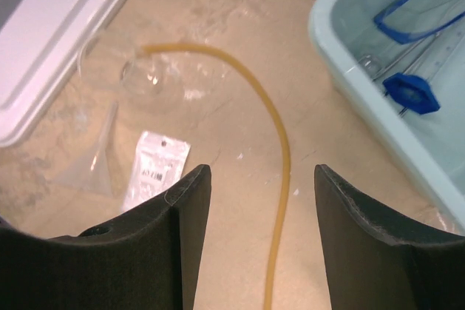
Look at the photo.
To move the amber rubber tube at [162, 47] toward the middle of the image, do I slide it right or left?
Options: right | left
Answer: right
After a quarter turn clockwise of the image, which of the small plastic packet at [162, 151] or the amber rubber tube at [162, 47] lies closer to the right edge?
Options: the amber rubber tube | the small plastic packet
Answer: the amber rubber tube
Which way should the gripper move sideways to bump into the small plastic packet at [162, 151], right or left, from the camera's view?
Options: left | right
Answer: left
